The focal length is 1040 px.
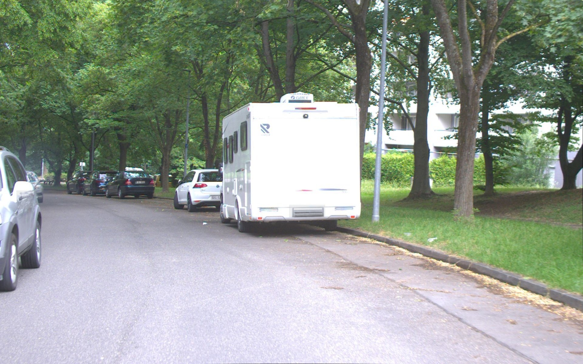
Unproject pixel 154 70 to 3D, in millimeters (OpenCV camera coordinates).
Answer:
(-5749, -4561, 44178)

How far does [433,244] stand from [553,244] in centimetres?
216

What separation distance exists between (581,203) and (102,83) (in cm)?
2821

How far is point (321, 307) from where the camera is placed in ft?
36.4

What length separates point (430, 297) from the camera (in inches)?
472

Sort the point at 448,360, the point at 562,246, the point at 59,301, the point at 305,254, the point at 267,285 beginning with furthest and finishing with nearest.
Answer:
the point at 305,254 > the point at 562,246 > the point at 267,285 > the point at 59,301 > the point at 448,360

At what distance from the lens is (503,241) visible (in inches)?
671

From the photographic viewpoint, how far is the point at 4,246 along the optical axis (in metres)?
12.3

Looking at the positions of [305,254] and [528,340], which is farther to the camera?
[305,254]

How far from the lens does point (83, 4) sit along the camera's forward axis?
3868 cm

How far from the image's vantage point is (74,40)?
1536 inches

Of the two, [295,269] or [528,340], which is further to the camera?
[295,269]

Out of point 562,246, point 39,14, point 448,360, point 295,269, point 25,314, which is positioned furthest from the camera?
point 39,14

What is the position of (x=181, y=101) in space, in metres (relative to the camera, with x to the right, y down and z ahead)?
(-5.38, -3.80, 51.80)

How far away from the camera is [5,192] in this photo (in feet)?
46.3

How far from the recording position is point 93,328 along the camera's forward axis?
9.87 meters

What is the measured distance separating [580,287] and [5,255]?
6.59 m

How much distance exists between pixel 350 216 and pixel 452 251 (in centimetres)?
502

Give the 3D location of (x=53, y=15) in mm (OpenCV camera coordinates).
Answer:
(-8293, -5677, 36551)

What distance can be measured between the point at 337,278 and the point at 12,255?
4.31m

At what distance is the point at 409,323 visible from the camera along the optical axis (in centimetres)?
1004

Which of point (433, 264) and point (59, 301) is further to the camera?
point (433, 264)

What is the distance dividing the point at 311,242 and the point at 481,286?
24.5 ft
